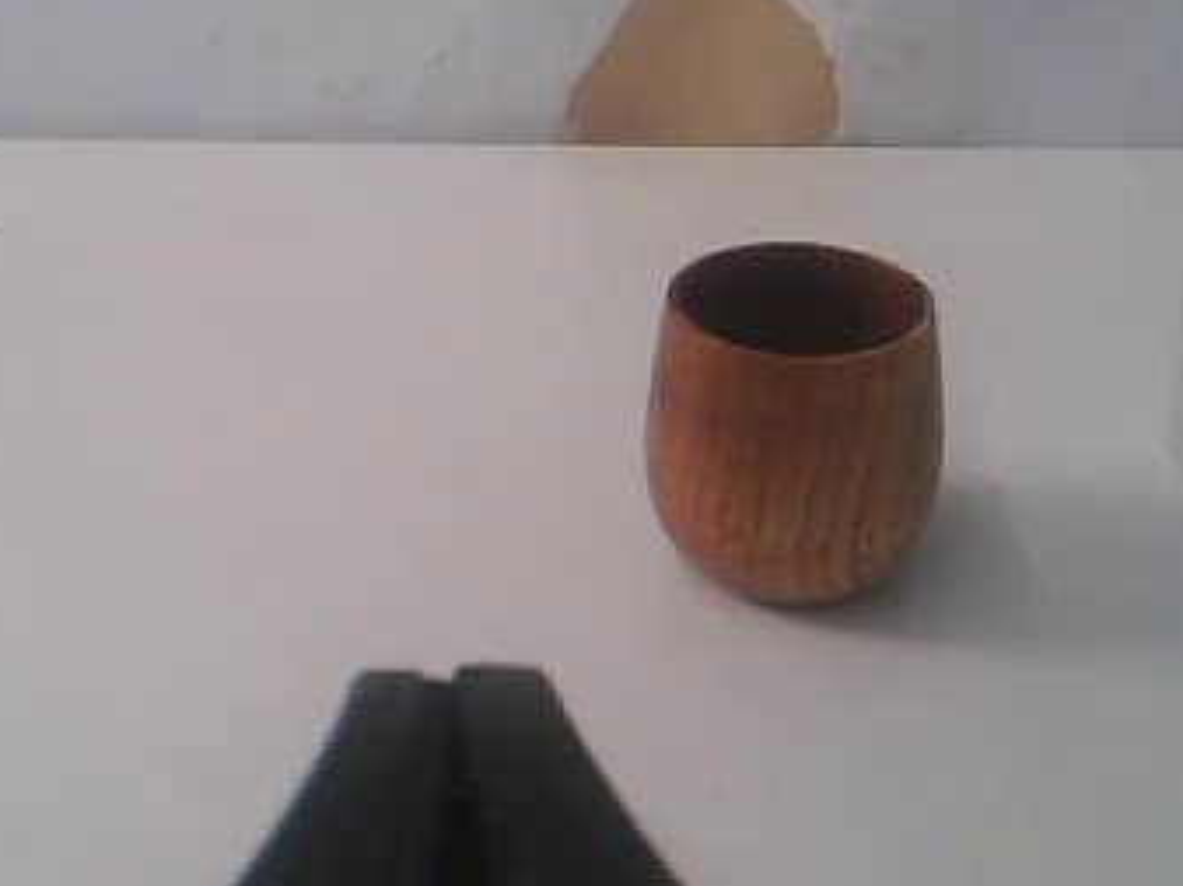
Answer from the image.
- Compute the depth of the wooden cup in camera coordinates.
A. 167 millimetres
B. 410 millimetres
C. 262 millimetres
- B.
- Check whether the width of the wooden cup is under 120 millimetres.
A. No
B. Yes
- B.
